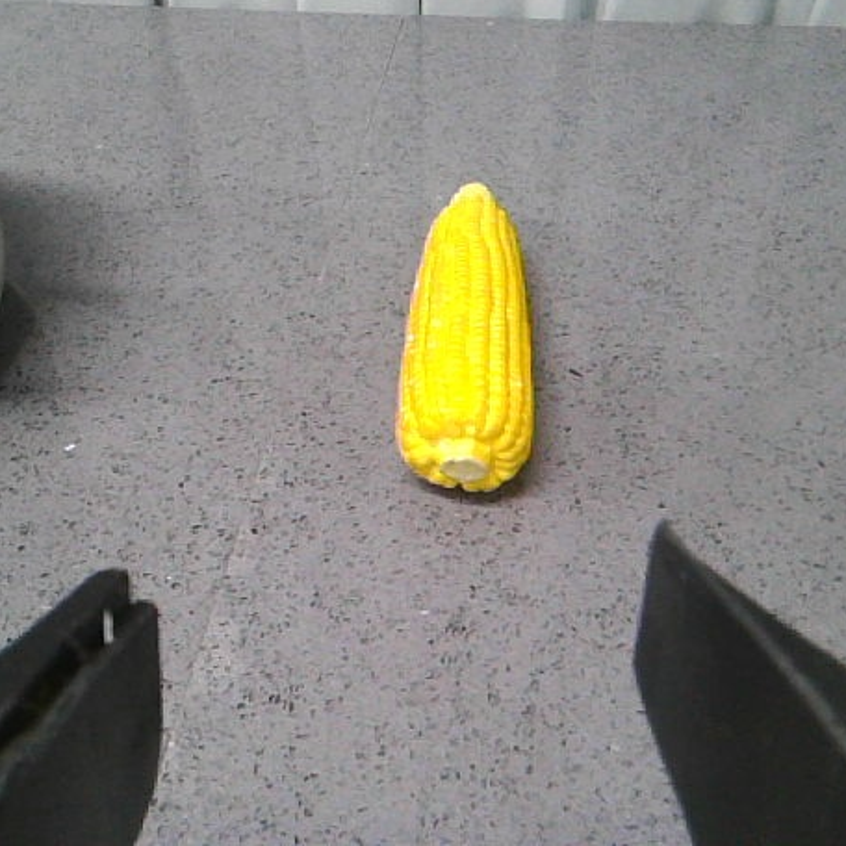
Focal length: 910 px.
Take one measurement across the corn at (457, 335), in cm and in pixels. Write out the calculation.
True span ≈ 4.9 cm
Edges: (407, 330), (528, 343)
Span in pixels = √((528 − 407)² + (343 − 330)²) = 122 px
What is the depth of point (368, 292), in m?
0.443
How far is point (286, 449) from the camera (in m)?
0.371
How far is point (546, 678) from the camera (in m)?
0.297
